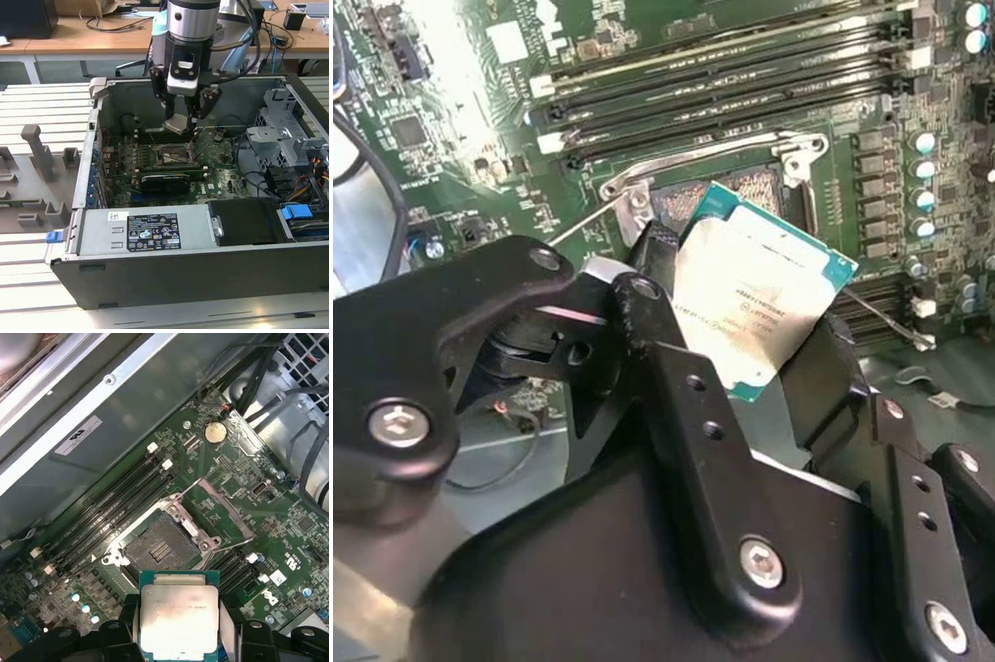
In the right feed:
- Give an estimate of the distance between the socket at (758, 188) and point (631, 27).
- 84 mm
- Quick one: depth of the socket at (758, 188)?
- 244 mm
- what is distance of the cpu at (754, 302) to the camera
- 147 mm
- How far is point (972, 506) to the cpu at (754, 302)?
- 71 mm
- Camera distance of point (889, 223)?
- 253 mm
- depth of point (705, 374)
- 93 mm
